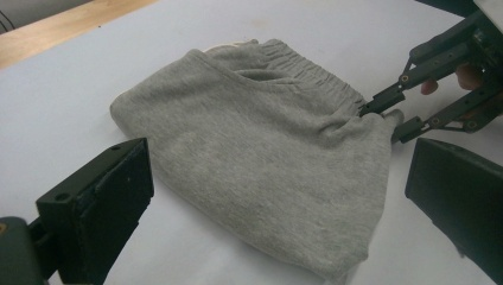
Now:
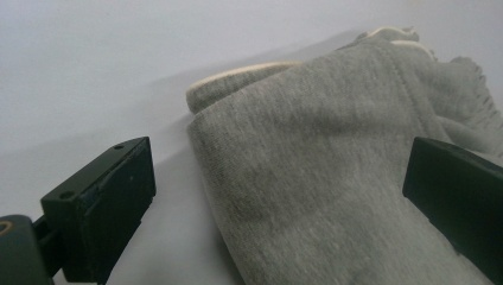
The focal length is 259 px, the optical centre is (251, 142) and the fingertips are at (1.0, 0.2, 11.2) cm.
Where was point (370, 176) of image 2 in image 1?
[215, 110]
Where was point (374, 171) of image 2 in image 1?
[217, 108]
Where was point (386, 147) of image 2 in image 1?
[218, 95]
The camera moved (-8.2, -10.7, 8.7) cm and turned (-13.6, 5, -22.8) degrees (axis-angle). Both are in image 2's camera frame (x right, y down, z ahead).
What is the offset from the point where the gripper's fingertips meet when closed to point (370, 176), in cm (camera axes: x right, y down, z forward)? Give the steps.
In image 1: (215, 110)
Lens distortion: small
With the camera's turn undone = (215, 110) rotated by (13.6, -5, 22.8) degrees = (218, 28)
Shift in x = 218 − 370 = -152 px
Pixels from centre = 218 − 251 = -33 px
Depth = (focal length × move right − pixels from centre × move ahead) / shift = (259 × (-8.2) − (-33) × 8.7) / (-152) = (-2123.8 − (-287.1)) / (-152) = -1836.7 / (-152) = 12.1 cm
Right of the camera = (x − centre x) × depth / focal length = (370 − 251) × 12.1 / 259 = 5.6 cm
Down from the camera = (y − centre y) × depth / focal length = (176 − 142) × 12.1 / 259 = 1.6 cm
Offset = (right, down, depth) − fingertips = (5.6, 1.6, 12.1) − (1.0, 0.2, 11.2) = (4.6, 1.4, 0.9) cm
If I closed now, would that point be between the fingertips? maybe
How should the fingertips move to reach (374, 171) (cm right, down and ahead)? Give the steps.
In image 1: (217, 108)
Lens distortion: small
With the camera's turn undone = (217, 108) rotated by (13.6, -5, 22.8) degrees = (221, 26)
Shift in x = 221 − 374 = -153 px
Pixels from centre = 221 − 251 = -30 px
Depth = (focal length × move right − pixels from centre × move ahead) / shift = (259 × (-8.2) − (-30) × 8.7) / (-153) = (-2123.8 − (-261)) / (-153) = -1862.8 / (-153) = 12.2 cm
Right of the camera = (x − centre x) × depth / focal length = (374 − 251) × 12.2 / 259 = 5.8 cm
Down from the camera = (y − centre y) × depth / focal length = (171 − 142) × 12.2 / 259 = 1.4 cm
Offset = (right, down, depth) − fingertips = (5.8, 1.4, 12.2) − (1.0, 0.2, 11.2) = (4.8, 1.2, 1.0) cm
If I closed now, would that point be between the fingertips? maybe
